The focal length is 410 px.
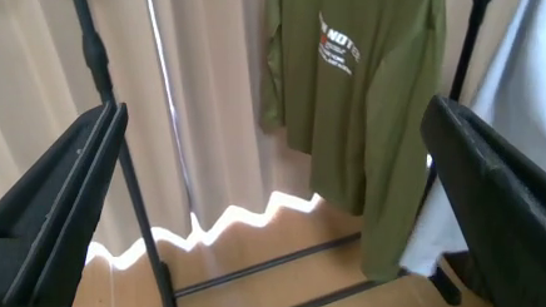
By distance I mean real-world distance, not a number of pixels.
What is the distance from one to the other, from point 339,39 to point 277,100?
0.859ft

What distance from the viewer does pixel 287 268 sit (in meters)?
1.216

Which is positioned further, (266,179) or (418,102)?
(266,179)

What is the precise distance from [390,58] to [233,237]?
0.823m

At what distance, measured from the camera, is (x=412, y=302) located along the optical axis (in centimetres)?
117.9

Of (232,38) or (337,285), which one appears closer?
(232,38)

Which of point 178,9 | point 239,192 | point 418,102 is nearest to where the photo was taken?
point 418,102

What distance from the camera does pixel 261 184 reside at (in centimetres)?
118.7

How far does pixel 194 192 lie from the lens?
3.608 feet

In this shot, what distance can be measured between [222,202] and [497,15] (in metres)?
0.928

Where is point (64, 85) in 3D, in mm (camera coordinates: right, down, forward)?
(-437, -142, 813)

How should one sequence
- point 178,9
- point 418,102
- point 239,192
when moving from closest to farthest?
1. point 418,102
2. point 178,9
3. point 239,192

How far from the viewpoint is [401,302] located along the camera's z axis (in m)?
1.179

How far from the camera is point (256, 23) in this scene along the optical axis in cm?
87.5

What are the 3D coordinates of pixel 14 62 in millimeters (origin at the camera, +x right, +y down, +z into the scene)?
(-517, -183, 763)

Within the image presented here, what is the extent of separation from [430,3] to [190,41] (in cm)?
51.3

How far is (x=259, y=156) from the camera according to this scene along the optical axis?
1122mm

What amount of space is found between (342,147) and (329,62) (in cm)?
16.3

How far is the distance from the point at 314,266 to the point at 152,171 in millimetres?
565

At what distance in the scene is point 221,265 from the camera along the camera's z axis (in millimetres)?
1186

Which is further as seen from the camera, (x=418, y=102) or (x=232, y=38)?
(x=232, y=38)

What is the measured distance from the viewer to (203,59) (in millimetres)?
881

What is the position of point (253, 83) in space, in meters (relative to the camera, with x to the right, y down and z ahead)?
(-0.048, -0.168, 0.963)
